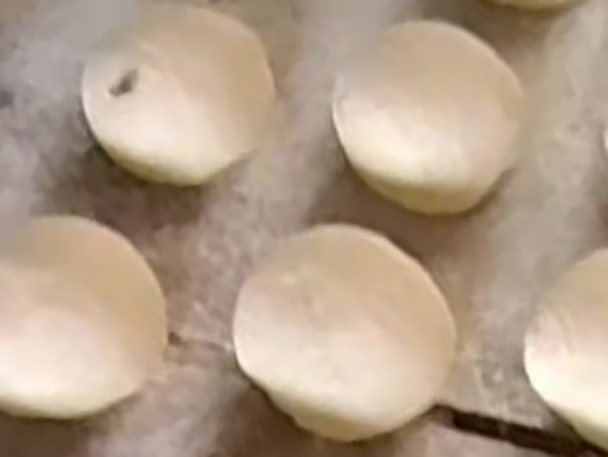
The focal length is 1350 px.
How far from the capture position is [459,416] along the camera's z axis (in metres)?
0.426

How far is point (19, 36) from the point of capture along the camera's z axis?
512 mm

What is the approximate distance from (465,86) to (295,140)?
7.1cm

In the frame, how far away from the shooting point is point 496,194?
451 mm

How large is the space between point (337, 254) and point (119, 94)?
0.093 meters

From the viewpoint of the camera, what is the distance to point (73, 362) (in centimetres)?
41.4

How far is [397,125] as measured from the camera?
0.433 meters

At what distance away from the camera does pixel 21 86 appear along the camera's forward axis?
50.0 cm

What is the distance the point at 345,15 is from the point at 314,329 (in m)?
0.145

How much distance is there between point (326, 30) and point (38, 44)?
10.7 cm

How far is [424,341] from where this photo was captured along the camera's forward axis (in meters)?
0.409

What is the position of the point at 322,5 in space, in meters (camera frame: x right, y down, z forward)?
(0.007, -0.083, 0.503)

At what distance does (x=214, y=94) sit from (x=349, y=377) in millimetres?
113

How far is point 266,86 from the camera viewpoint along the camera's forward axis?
0.477 meters

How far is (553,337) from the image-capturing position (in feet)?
1.313

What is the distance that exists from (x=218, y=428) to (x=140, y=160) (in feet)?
0.314

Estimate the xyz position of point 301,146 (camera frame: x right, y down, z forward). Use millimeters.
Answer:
(-1, -29, 474)

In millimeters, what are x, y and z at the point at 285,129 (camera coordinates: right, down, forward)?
(-6, -35, 479)
